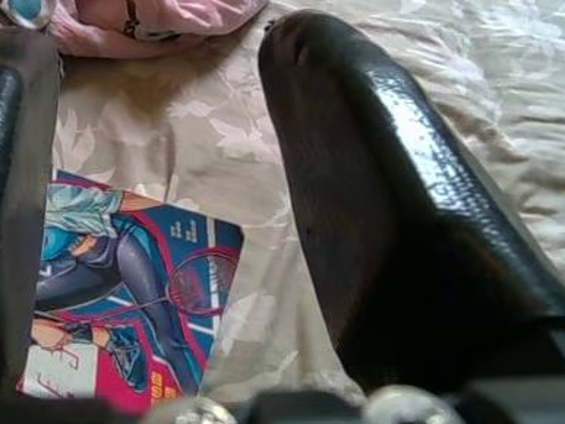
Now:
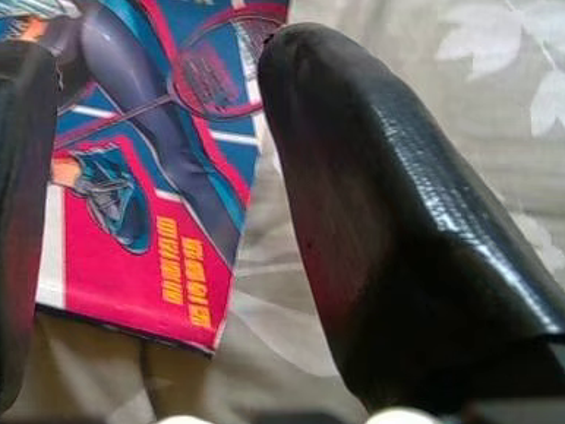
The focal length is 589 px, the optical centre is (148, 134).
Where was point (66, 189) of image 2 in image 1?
[100, 348]
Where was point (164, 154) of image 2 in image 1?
[159, 333]
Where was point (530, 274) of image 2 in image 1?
on the gripper
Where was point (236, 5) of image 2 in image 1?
[210, 245]
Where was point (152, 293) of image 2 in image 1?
hidden
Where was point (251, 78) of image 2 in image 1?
[214, 292]
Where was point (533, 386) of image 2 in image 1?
on the gripper
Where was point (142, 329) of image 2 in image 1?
out of view
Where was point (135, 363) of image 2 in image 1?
out of view
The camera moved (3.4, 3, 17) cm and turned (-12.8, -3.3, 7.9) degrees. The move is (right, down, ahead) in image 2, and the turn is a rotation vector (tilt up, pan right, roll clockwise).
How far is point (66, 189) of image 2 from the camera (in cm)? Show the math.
Match in image 1: (100, 348)
Lens distortion: small
Corrected for the turn = (100, 348) rotated by (12.8, 3.3, -7.9) degrees = (155, 210)
Parallax in x = 155 − 66 = 89 px
Pixels from centre = 155 − 148 = 7 px
Depth = (focal length × move right − pixels from centre × move ahead) / parallax = (589 × 3.4 − 7 × 17) / 89 = (2002.6 − 119) / 89 = 1883.6 / 89 = 21.2 cm
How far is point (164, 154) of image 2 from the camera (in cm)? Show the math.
Match in image 1: (159, 333)
Lens distortion: small
Corrected for the turn = (159, 333) rotated by (12.8, 3.3, -7.9) degrees = (209, 190)
Parallax in x = 209 − 164 = 45 px
Pixels from centre = 209 − 148 = 61 px
Depth = (focal length × move right − pixels from centre × move ahead) / parallax = (589 × 3.4 − 61 × 17) / 45 = (2002.6 − 1037) / 45 = 965.6 / 45 = 21.5 cm
